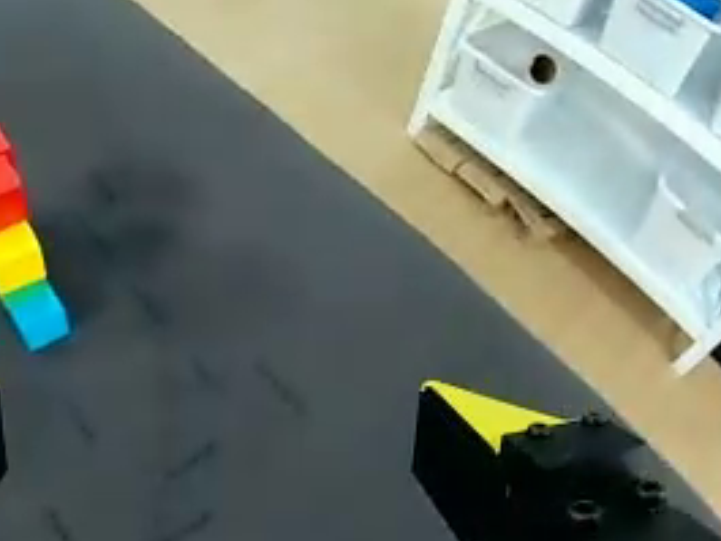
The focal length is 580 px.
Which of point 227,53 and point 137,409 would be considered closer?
point 137,409

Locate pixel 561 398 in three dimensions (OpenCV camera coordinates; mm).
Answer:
(156, 99, 414)

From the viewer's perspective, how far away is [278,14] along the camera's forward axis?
2.138m

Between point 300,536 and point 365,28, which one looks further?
point 365,28

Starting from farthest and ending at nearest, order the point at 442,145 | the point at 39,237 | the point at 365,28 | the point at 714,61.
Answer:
the point at 365,28
the point at 442,145
the point at 714,61
the point at 39,237

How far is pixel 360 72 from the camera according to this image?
6.519ft

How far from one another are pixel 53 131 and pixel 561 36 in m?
1.221

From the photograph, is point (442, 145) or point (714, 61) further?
point (442, 145)

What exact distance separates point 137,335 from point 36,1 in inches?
19.82

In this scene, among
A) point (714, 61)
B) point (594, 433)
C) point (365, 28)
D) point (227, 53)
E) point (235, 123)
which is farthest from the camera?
point (365, 28)

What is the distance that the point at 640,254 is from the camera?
144.8 centimetres

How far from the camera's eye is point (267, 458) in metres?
0.332

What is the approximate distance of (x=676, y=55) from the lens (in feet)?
3.690

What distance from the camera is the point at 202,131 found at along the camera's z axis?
49.6 cm

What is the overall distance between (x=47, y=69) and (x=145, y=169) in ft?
0.627

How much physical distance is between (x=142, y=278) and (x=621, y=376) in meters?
1.325

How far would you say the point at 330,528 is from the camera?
0.315 metres

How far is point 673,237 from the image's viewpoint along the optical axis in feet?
4.469

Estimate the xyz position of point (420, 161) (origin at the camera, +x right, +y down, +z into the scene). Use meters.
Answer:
(0.186, -0.324, 1.725)

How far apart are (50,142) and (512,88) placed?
4.282 ft

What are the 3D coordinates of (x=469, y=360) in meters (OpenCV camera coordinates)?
(0.081, 0.066, 0.415)

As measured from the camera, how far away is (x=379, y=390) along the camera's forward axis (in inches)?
15.02

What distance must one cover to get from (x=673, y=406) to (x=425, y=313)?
126.5 centimetres
